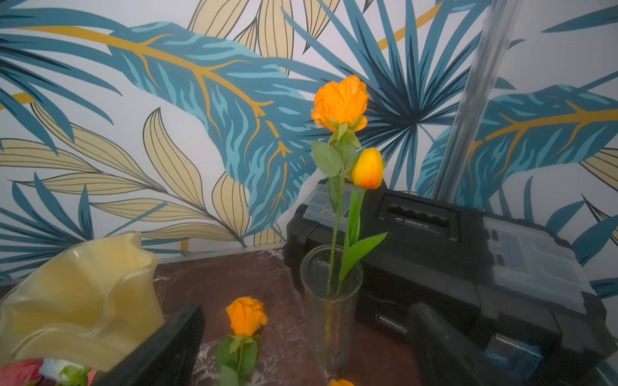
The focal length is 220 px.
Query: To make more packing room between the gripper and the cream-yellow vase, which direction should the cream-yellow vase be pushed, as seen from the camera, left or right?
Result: Left.
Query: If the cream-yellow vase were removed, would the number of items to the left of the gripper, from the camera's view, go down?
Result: Yes.
